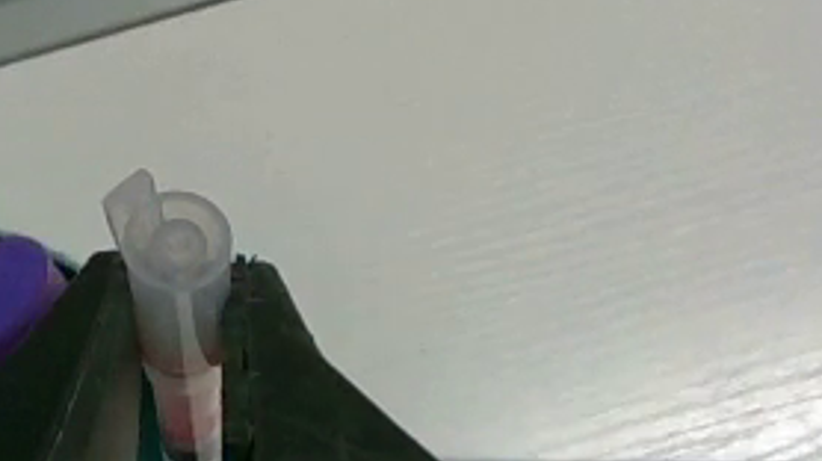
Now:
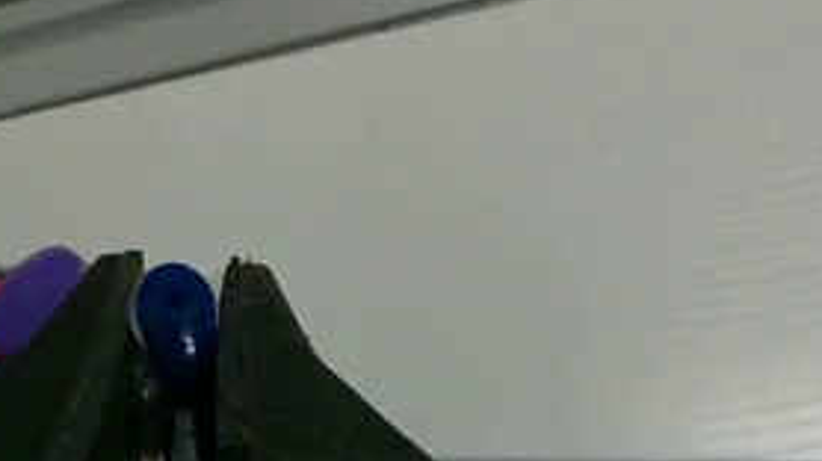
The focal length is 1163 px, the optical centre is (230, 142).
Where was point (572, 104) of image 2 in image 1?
[361, 69]
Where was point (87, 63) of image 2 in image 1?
out of view
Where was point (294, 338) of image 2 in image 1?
on the gripper
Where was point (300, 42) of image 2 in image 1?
[100, 33]
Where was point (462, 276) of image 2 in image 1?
[277, 233]
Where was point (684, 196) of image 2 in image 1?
[468, 143]
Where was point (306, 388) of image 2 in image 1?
on the gripper
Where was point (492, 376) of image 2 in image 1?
[314, 322]
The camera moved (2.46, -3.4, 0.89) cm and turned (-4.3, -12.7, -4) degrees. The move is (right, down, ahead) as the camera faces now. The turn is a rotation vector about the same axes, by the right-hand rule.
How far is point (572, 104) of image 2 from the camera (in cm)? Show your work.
In image 1: (361, 69)
Lens distortion: small
With the camera's turn undone = (361, 69) rotated by (4.3, 12.7, 4) degrees = (644, -6)
Parallax in y = -6 - 104 = -110 px
Pixels from centre = -6 - 142 = -148 px
Depth = (focal length * move down - pixels from centre * move ahead) / parallax = (1163 * (-3.4) - (-148) * 0.89) / (-110) = (-3954.2 - (-131.72)) / (-110) = -3822.48 / (-110) = 34.7 cm
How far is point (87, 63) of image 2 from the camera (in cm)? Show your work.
In image 1: out of view, so can't triangulate
Estimated depth ~ 40.1 cm
